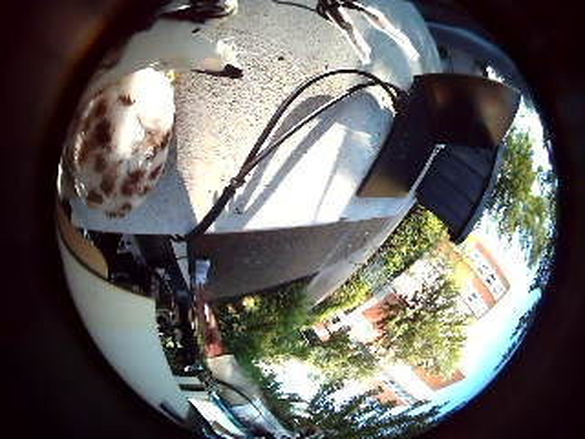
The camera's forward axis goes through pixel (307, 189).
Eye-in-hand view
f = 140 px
Operator: Can you tell how far the point at (211, 269) is from the camera?
Robot: Close to 0.850 m.
Operator: How far is the point at (216, 238) from where the picture was taken?
Robot: I'd say 0.733 m.
Operator: distance from camera to the point at (355, 297)?
Robot: Around 4.075 m.
Operator: Compute the depth of the point at (333, 103) in camera coordinates.
Robot: 0.108 m or so.
